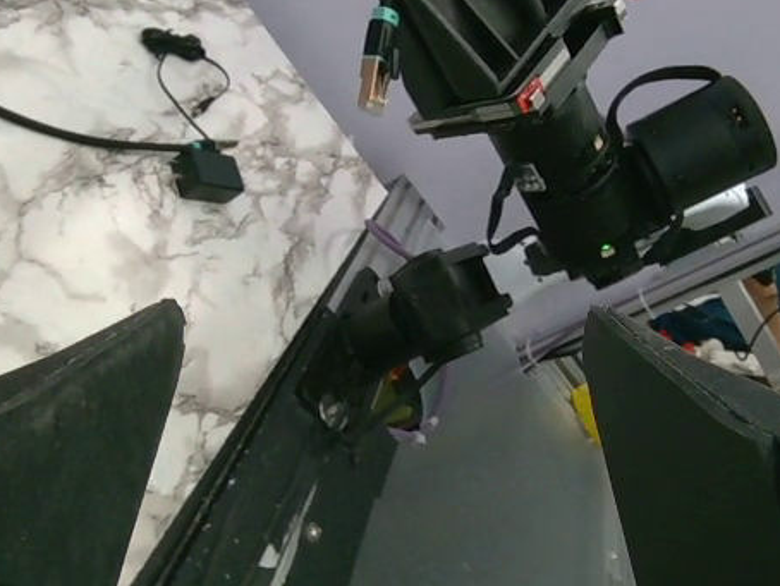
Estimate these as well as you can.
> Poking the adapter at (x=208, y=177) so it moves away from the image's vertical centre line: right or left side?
right
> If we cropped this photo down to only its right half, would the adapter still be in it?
no
